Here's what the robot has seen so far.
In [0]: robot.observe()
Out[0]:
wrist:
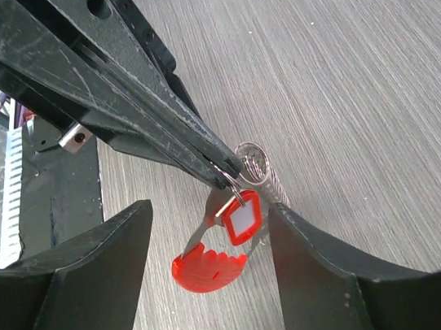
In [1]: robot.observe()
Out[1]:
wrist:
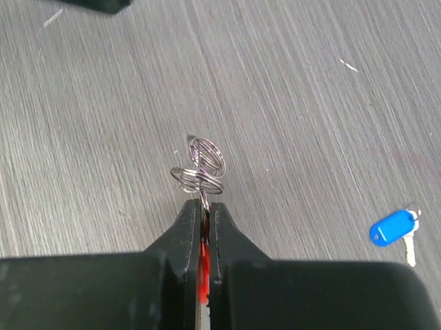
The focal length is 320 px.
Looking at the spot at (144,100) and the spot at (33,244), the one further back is the spot at (144,100).
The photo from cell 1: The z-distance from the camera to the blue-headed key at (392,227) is 11.9 inches.
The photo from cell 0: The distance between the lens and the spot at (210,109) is 14.1 inches.
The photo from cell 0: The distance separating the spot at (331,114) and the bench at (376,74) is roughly 2.6 inches.
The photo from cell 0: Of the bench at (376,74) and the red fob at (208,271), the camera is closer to the red fob.
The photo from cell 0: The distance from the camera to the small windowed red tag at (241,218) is 5.8 inches.
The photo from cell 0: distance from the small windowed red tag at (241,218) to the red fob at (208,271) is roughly 2.4 inches
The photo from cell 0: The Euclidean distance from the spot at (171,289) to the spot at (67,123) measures 7.2 inches.
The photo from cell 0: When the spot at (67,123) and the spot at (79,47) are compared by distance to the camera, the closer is the spot at (79,47).
